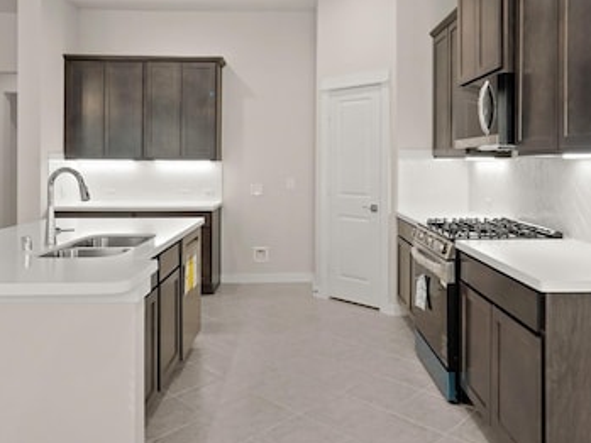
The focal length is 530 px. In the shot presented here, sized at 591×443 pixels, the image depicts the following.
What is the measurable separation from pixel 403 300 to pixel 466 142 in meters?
1.63

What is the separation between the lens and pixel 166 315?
3021 millimetres

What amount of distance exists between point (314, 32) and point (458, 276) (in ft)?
13.1

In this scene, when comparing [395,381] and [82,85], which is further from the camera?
[82,85]

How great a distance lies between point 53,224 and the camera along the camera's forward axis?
2.86m

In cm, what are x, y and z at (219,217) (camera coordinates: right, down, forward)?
(-82, -6, 583)

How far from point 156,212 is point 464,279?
3.53 m

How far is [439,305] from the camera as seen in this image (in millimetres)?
3134

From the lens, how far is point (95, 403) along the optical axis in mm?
2173

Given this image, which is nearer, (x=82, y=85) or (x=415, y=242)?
(x=415, y=242)

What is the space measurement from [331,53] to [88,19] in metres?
2.91

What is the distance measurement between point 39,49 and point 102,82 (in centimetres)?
69

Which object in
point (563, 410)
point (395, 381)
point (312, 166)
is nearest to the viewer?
point (563, 410)

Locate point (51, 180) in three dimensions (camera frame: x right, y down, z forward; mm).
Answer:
(-1228, -218, 2728)

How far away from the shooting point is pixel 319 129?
213 inches

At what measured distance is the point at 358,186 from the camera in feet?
16.8

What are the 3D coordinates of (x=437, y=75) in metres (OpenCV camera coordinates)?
(1.24, -1.28, 4.48)

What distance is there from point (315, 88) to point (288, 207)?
4.57ft

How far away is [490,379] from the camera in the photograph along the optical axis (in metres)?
2.51

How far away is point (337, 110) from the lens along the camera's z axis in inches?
208

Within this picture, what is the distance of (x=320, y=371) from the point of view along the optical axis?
357 centimetres

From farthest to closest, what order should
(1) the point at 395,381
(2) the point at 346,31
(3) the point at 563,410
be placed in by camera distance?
(2) the point at 346,31, (1) the point at 395,381, (3) the point at 563,410

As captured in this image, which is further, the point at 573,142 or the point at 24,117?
the point at 24,117
